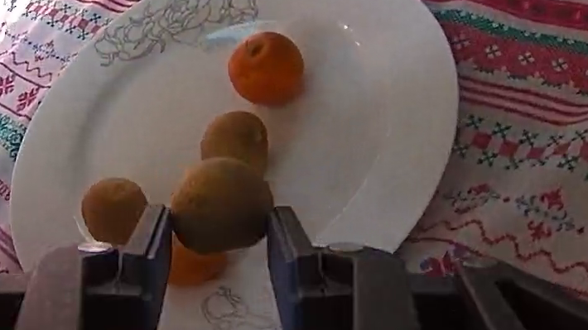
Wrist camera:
Suppose the image is rotated 180 degrees. Which of the orange near column 267, row 66 or the kiwi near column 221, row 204 would end up nearer the bottom edge?
A: the kiwi
B: the orange
-> B
If the orange near column 267, row 66 and the kiwi swapped places, would the orange near column 267, row 66 look smaller to the camera afterward?
A: yes
B: no
-> B
Suppose a sound pulse were emitted from the camera. Which would it hit later, the kiwi or the orange near column 267, row 66?
A: the kiwi
B: the orange
-> B
